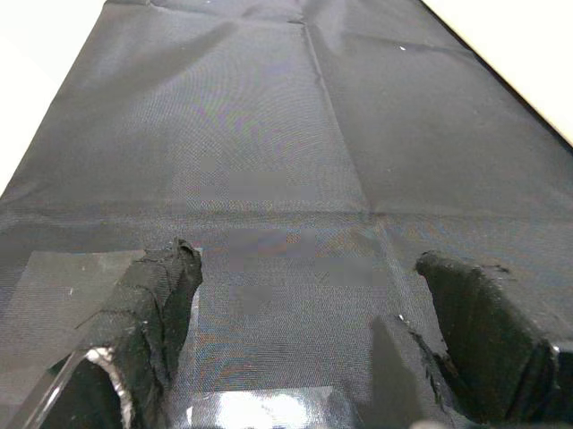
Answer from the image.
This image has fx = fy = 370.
farther from camera: point 124,380 than point 389,42?
Answer:
nope
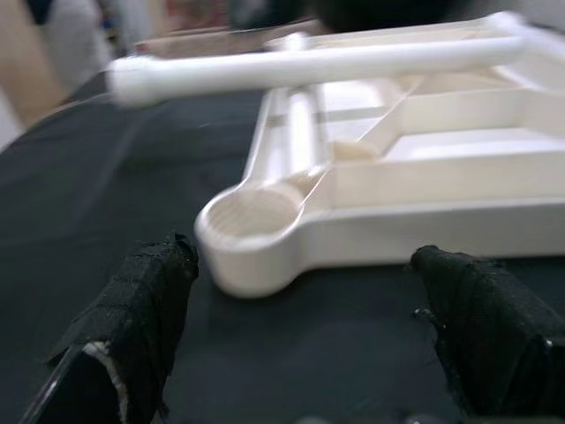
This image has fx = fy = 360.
farther from camera: point 24,298 than point 511,402?
Answer:
yep
